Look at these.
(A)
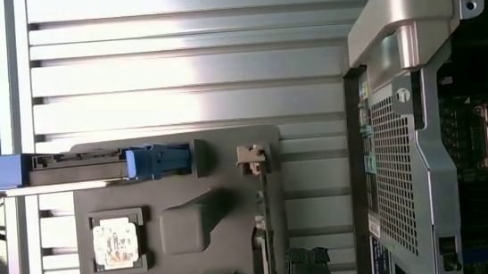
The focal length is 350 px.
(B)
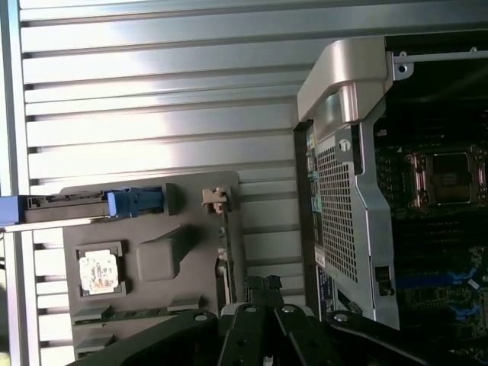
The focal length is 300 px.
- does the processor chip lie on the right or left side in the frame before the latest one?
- left
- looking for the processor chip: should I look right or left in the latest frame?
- left
